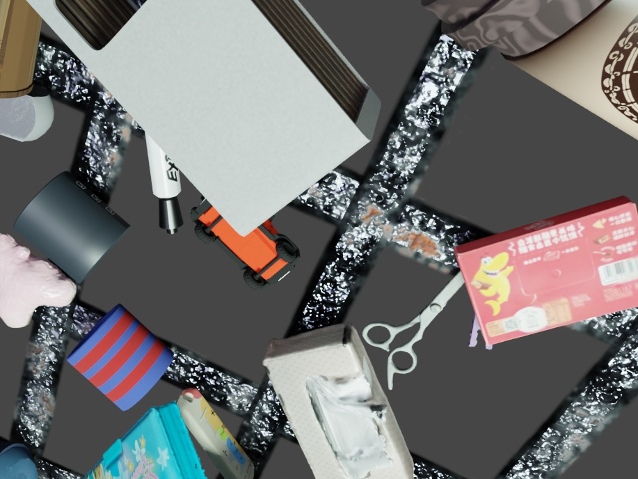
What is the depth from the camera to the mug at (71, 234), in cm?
60.1
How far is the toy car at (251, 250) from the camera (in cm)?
55.7
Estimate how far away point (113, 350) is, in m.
0.61
